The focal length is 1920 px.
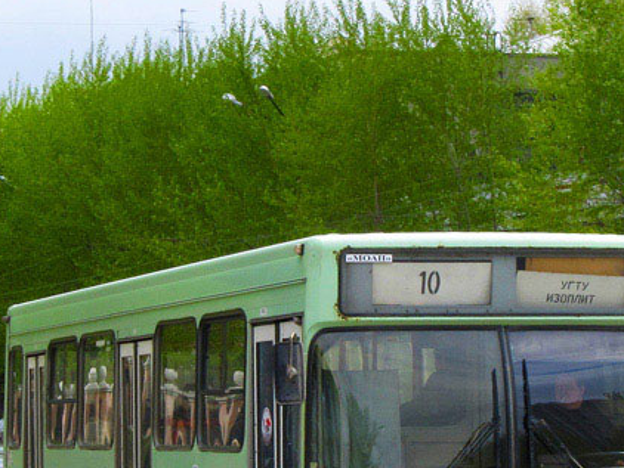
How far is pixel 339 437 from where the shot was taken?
35.0 ft

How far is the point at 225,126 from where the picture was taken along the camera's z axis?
171 ft

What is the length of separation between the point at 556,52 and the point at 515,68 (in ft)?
19.3

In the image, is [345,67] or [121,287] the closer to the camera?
[121,287]

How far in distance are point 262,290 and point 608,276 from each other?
6.79ft

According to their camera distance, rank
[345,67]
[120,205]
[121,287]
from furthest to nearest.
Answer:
1. [120,205]
2. [345,67]
3. [121,287]

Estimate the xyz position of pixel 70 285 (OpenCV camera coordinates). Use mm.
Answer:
(-7760, 1670, 62086)

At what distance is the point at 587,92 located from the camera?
135 feet

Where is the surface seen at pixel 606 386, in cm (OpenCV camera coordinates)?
(170, 88, 1101)

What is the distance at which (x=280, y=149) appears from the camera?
4746cm

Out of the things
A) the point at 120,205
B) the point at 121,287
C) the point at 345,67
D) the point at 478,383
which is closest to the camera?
the point at 478,383

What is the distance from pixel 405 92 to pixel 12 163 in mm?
21344

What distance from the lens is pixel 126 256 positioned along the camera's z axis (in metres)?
56.8

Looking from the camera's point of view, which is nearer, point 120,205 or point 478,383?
point 478,383

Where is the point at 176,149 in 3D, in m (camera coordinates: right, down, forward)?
(-3.69, -2.29, 52.87)

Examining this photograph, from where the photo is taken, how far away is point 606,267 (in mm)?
11238

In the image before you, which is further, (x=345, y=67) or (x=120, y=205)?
(x=120, y=205)

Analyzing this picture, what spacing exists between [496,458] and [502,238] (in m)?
1.32

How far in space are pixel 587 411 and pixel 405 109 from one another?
35.8 metres

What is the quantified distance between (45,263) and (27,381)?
45.1 metres

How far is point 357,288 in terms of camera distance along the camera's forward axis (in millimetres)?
10863

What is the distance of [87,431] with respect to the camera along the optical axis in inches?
610

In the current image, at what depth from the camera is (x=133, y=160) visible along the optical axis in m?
56.4
